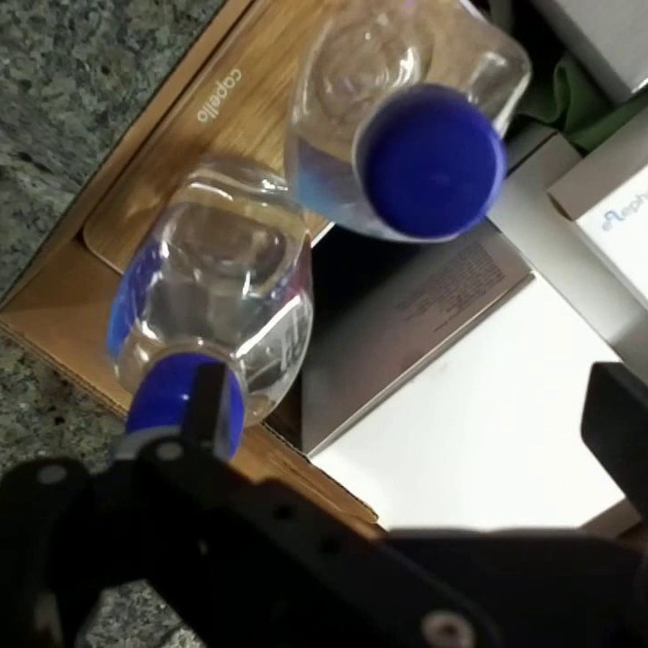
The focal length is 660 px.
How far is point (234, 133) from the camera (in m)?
0.314
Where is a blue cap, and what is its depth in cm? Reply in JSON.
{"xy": [430, 147], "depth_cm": 12.8}
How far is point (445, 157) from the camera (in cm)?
12.8
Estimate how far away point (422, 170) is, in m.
0.129
